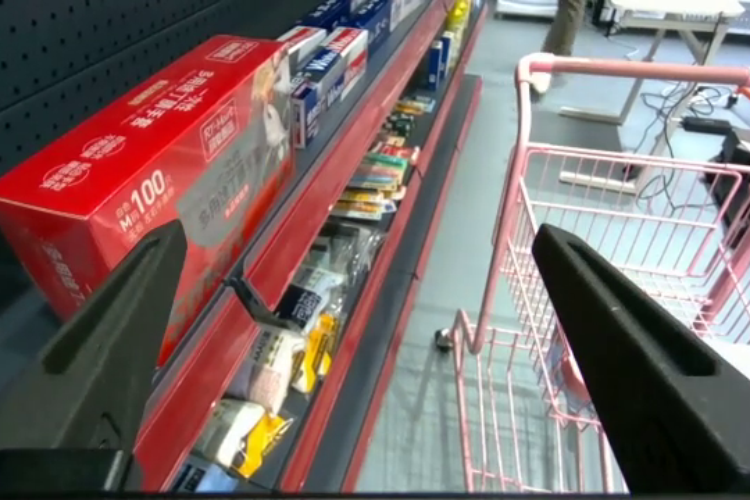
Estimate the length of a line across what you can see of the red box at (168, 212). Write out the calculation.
Real span ~ 21.4 cm
Edge pixels: (46, 294), (288, 133)
Apparent span = sqrt((288 - 46)**2 + (294 - 133)**2) = 291 px
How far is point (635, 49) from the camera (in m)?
3.05
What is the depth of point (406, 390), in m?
1.25
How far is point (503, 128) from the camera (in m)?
2.15
